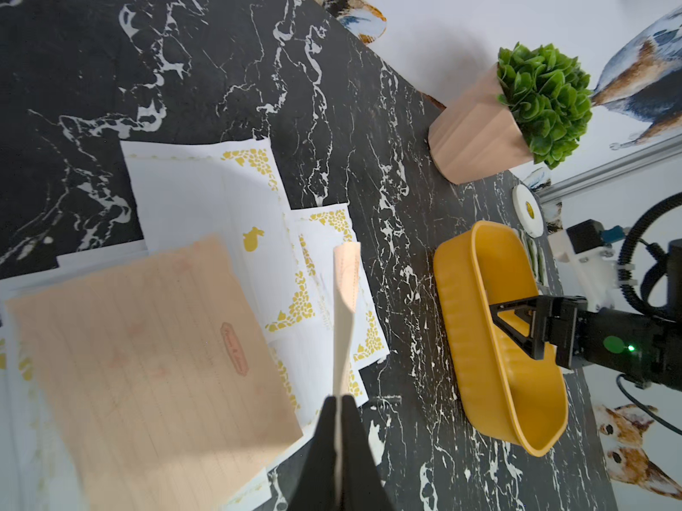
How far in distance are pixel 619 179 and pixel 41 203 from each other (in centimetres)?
99.0

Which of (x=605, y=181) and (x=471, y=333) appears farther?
(x=605, y=181)

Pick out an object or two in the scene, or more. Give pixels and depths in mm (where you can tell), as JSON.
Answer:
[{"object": "yellow-orange storage box", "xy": [462, 309], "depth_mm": 331}, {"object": "peach-pink sheet", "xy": [345, 309]}]

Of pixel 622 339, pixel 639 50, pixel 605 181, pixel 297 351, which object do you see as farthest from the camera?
pixel 605 181

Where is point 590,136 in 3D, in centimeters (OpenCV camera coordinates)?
(53.7, -24.1, 61.0)

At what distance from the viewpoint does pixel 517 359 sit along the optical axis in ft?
1.327

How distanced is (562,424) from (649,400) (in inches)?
16.84

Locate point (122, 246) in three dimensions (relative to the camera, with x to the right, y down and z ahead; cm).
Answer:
(-13.3, -0.5, 17.4)

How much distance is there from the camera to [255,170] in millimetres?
223

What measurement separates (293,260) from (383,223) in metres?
0.144

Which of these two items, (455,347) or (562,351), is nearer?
(562,351)

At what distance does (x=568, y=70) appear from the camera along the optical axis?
319 mm

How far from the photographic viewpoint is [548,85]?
0.318 m

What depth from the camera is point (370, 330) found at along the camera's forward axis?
10.52 inches

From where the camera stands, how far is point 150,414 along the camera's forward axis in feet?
0.529

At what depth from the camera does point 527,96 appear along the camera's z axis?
0.324 m

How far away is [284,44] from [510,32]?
35.2 cm

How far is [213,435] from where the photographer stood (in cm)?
17.5
